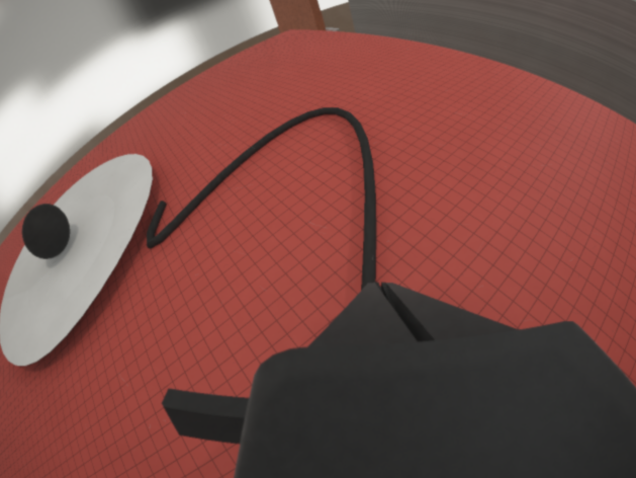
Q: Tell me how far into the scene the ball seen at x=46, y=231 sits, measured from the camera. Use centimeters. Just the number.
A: 20.3
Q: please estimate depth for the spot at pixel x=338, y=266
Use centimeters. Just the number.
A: 15.5
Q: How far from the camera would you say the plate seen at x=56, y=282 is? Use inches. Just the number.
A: 8.3
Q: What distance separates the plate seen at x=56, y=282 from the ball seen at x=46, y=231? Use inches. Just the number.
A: 1.9
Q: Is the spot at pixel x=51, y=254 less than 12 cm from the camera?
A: No.
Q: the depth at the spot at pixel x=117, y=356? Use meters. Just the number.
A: 0.152
